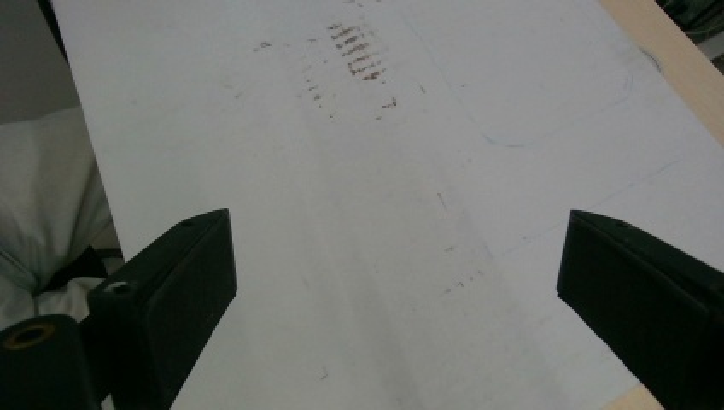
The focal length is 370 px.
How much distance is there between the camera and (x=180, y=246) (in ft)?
0.25

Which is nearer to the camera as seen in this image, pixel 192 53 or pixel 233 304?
pixel 233 304

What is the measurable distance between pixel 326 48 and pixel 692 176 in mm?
344

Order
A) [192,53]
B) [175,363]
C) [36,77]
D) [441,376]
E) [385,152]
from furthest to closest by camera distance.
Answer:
[36,77]
[192,53]
[385,152]
[441,376]
[175,363]

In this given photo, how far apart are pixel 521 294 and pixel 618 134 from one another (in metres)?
0.18

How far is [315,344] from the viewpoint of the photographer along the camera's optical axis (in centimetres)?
25.7

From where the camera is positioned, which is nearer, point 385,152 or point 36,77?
point 385,152

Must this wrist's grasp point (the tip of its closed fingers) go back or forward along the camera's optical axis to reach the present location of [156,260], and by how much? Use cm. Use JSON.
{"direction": "back", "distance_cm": 4.2}

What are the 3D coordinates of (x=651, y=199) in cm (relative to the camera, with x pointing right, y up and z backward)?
(24.7, 0.5, -31.3)

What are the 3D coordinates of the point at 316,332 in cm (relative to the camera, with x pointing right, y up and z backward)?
(-3.1, -9.0, -26.0)

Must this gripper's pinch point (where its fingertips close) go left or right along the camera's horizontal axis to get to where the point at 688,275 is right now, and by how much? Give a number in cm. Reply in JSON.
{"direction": "right", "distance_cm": 4.8}

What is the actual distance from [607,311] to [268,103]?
29.5 centimetres

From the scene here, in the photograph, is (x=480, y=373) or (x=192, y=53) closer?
(x=480, y=373)

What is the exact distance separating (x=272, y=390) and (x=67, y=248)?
0.36 metres

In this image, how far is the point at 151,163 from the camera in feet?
0.97

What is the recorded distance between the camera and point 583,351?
0.27 meters

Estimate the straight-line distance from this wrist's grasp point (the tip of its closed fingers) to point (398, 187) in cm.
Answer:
19.1

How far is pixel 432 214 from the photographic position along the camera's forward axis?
0.29 meters

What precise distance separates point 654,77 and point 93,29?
53.0cm

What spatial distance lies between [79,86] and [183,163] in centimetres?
12.0

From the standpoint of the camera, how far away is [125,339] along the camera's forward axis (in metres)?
0.06

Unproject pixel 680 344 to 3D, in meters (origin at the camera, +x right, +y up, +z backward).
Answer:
(0.055, -0.024, -0.063)

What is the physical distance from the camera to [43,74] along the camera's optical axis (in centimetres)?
105.6

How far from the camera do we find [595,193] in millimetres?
311

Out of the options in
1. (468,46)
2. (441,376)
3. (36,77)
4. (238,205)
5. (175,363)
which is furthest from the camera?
(36,77)

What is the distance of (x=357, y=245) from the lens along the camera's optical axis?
11.13 inches

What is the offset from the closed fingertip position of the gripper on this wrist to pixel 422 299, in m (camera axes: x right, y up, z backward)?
(0.036, -0.063, -0.160)
